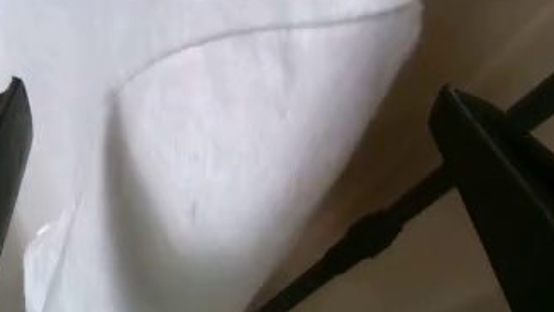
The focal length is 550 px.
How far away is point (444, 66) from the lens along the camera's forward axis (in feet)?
2.201

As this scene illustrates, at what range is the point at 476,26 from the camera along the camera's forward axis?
2.027ft

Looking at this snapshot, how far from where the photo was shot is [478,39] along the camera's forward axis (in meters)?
0.622

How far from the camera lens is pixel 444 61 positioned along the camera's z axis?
0.667m
